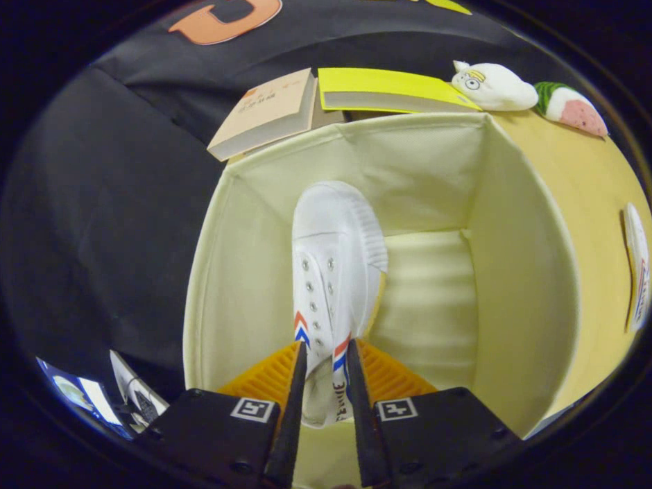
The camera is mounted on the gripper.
(1) Estimate the real-world distance between pixel [367, 172] and pixel [469, 319]. Use centimetres.
Solution: 19.4 cm
(2) What's the distance from my viewpoint to pixel [367, 172] in centimetres?
Solution: 15.5 cm
(3) Camera distance of pixel [236, 385] in centimetres?
Solution: 8.1 cm
